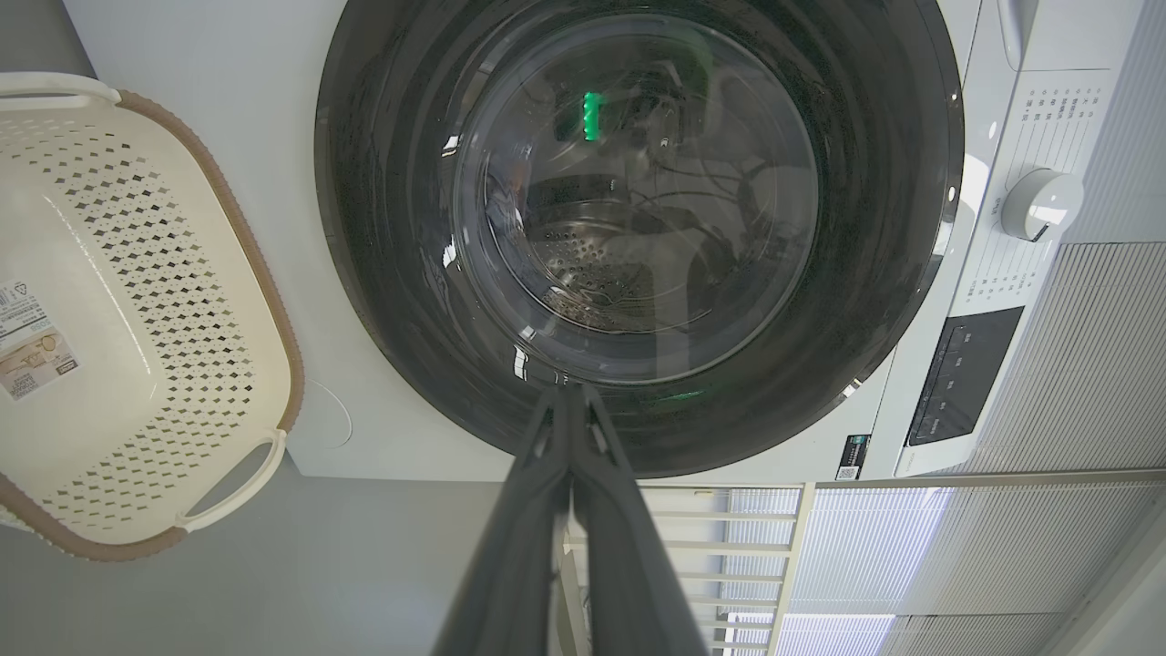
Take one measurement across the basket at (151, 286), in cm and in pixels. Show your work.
True size ~ 30.0 cm
Endpoints: (151, 102), (151, 553)
Apparent size = 553 - 102 = 451 px
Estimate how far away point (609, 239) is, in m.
0.38
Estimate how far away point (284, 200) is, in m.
0.37
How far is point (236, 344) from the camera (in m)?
0.40
